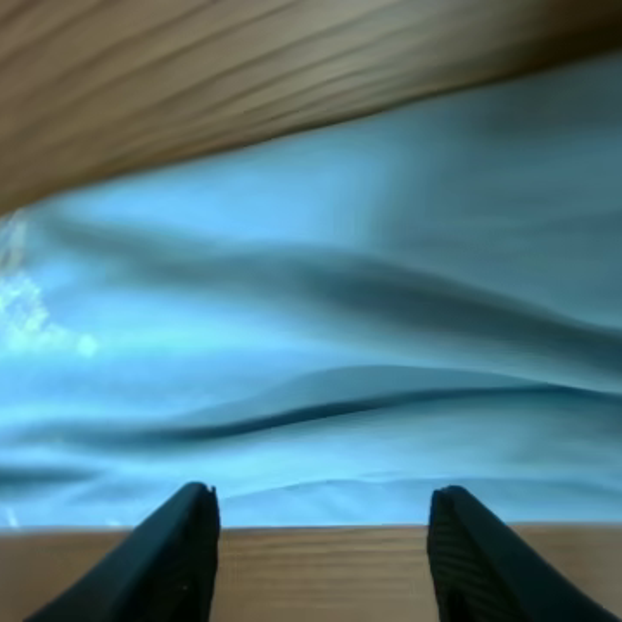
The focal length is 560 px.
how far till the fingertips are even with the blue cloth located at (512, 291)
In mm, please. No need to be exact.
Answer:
78 millimetres.
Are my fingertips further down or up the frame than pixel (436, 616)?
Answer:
Up.
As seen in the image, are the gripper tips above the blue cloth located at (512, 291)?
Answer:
No.
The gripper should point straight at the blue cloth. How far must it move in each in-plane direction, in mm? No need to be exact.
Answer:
Right 55 millimetres, up 8 millimetres.
